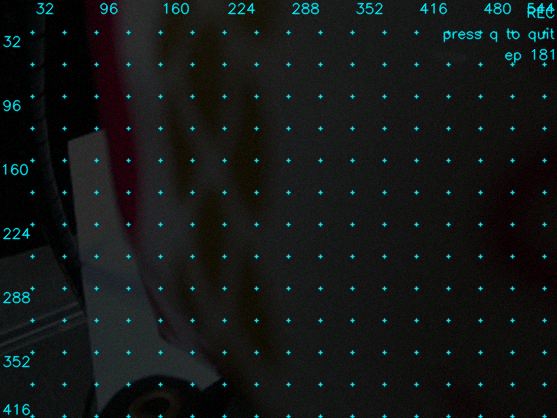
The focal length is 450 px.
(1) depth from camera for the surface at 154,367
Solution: The camera is 193 mm from the surface at 154,367.
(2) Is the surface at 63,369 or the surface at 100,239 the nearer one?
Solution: Looks like the surface at 100,239.
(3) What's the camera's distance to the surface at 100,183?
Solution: Maybe 322 mm.
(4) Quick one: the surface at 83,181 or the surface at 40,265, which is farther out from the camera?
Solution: The surface at 40,265 is farther.
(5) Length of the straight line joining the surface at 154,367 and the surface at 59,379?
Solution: Best guess: 1005 mm.
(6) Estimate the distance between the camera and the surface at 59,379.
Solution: 1037 mm from the camera.
